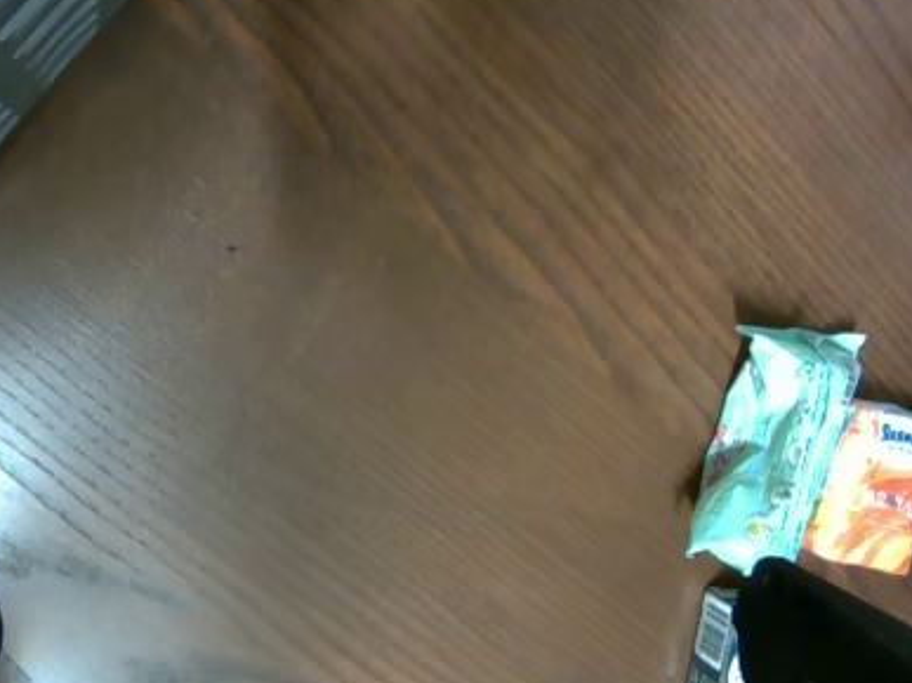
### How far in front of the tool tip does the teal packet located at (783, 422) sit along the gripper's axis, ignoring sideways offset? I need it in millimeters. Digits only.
210

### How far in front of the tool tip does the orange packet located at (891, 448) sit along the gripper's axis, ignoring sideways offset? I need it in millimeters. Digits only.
220

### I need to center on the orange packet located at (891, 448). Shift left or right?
right

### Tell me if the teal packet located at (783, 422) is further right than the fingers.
Yes.

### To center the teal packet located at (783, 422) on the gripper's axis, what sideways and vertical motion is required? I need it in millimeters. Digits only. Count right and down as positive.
[184, 109]

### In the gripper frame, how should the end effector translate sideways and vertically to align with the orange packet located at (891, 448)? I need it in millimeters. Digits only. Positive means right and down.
[244, 129]

